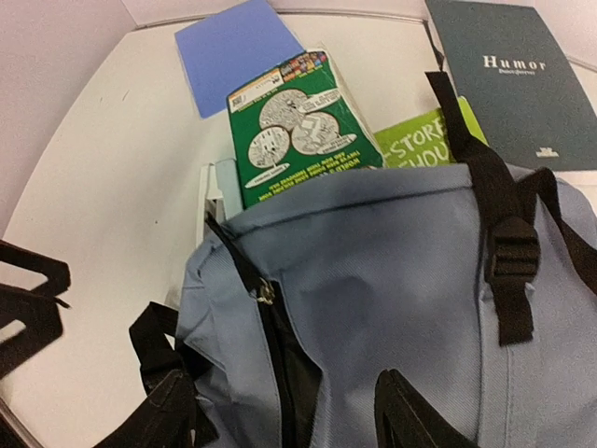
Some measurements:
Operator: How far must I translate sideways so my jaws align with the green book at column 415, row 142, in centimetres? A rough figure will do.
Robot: 11 cm right, approximately.
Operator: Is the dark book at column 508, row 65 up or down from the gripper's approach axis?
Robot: Go up.
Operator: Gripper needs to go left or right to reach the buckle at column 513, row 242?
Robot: Going by the photo, right.
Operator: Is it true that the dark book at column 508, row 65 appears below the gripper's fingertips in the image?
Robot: No.
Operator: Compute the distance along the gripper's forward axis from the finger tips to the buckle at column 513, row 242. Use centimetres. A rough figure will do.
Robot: 7 cm more.
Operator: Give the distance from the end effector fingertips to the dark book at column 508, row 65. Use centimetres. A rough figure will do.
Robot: I'd put it at 38 cm.
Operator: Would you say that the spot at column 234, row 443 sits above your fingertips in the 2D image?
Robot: No.
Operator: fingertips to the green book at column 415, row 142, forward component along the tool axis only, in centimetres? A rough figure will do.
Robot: Around 21 cm forward.
